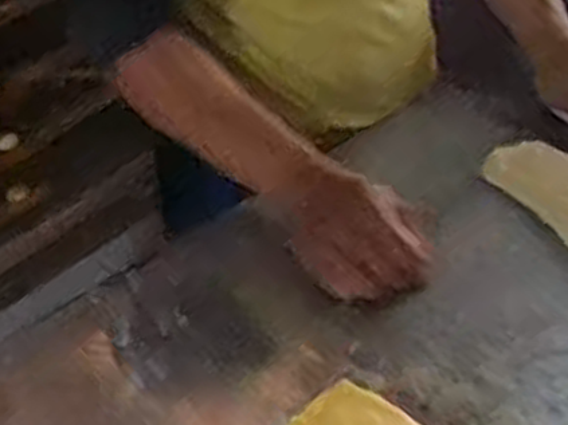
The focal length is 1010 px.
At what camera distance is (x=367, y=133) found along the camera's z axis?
107.0 centimetres

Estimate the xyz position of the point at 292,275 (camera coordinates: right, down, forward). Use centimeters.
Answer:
(0.5, 5.3, 85.8)

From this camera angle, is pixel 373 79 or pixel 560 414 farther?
pixel 373 79

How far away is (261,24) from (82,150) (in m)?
0.948

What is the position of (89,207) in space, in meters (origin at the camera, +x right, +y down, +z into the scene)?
(-0.367, -0.010, 1.877)

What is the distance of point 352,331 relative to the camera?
83.2 centimetres

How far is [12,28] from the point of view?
1745mm

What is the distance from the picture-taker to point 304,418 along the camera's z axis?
71.9 centimetres

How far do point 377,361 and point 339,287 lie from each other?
78 millimetres

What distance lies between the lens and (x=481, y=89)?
107.8 cm

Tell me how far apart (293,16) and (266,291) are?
28.5 cm

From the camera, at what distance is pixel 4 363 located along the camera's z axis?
2.615 ft

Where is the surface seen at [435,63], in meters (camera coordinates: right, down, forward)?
(0.151, -0.151, 1.068)

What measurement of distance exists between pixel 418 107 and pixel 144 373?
1.419ft

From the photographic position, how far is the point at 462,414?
768 millimetres

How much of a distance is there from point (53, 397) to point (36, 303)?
1.643ft

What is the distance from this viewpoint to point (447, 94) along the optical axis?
106.8cm

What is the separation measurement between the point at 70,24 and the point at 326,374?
3.695 ft

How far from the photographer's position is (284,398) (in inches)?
30.81
